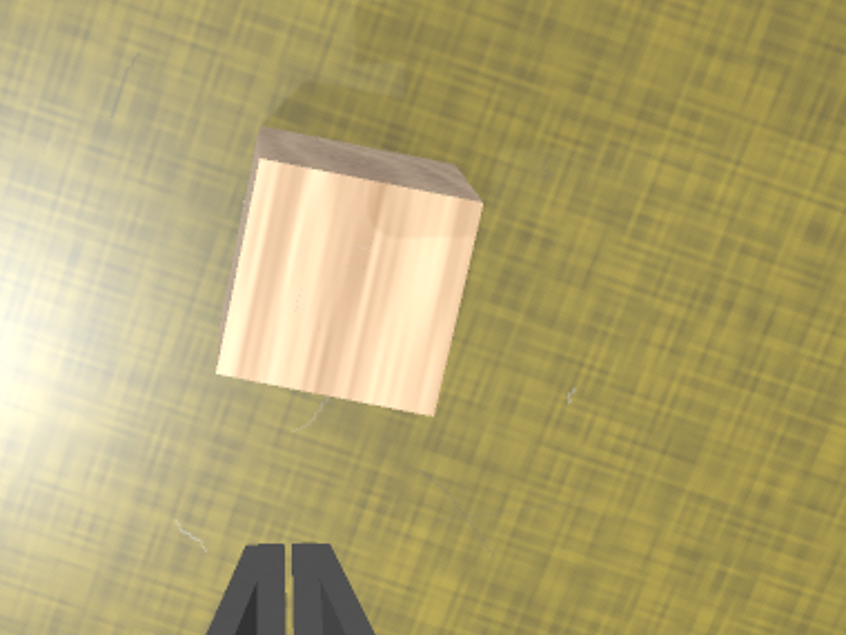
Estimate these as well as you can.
The left-right offset of the cube with respect to the end effector is 1.1 cm to the right.
In the comparison of point (x=395, y=217) and point (x=415, y=56), the gripper's nearest is point (x=395, y=217).
From the fingertips, the distance to point (x=357, y=161) comes to 13.0 cm.
